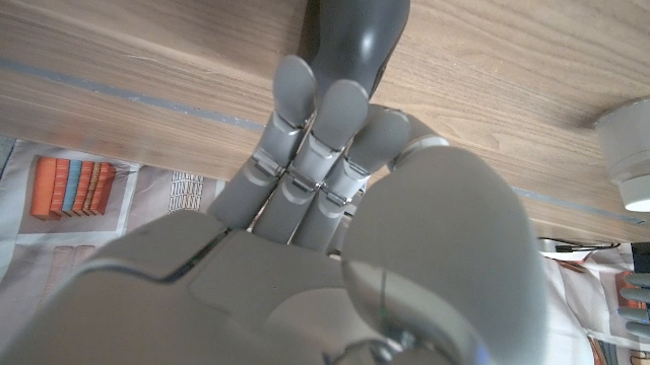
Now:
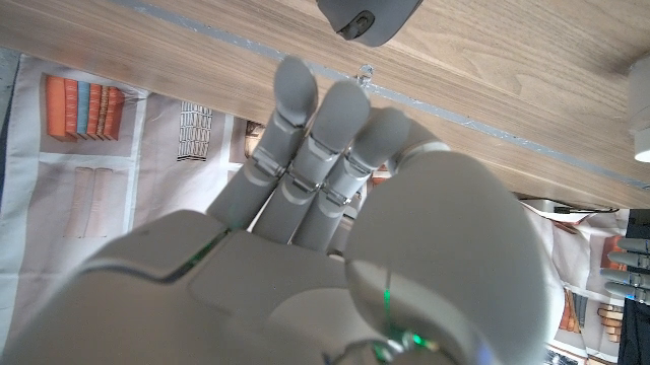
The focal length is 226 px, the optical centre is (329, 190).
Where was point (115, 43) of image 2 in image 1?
[109, 126]
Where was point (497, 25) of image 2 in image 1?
[466, 96]
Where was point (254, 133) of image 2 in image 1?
hidden
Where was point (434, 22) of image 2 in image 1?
[407, 96]
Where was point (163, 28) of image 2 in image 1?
[154, 112]
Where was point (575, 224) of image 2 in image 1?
[580, 262]
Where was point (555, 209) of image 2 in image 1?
[557, 248]
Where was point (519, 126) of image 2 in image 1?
[504, 175]
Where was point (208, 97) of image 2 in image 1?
[199, 166]
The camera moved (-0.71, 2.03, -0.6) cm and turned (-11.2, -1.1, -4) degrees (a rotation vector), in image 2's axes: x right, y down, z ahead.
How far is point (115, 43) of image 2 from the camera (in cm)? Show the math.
Match in image 1: (109, 126)
Lens distortion: small, but non-square pixels can throw off triangulation
Depth by eye ≈ 32.2 cm
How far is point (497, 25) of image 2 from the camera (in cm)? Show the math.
Match in image 1: (466, 96)
Lens distortion: small, but non-square pixels can throw off triangulation
Depth by eye ≈ 19.1 cm
